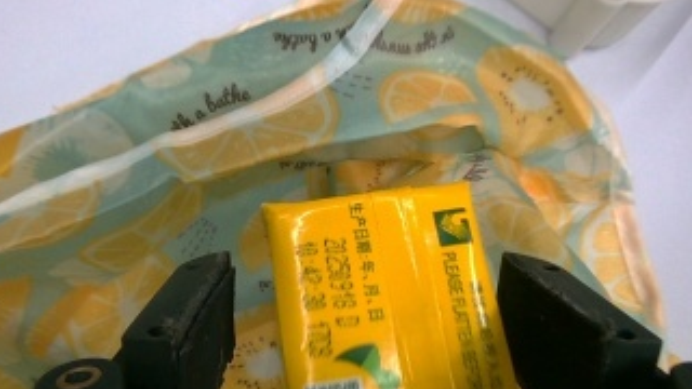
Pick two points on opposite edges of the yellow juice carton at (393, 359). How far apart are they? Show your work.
Actual span ≈ 3.9 cm
Edges: (286, 373), (507, 346)
Span in pixels = sqrt((507 - 286)^2 + (373 - 346)^2) = 223 px
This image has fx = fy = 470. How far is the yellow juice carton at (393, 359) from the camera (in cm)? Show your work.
Depth = focal length * actual span / span in pixels = 470 * 3.9 / 223 = 8.2 cm
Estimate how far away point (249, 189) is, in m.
0.191
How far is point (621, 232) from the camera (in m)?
0.170
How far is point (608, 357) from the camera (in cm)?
6.7
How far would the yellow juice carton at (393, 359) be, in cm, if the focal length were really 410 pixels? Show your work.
Depth = focal length * actual span / span in pixels = 410 * 3.9 / 223 = 7.2 cm
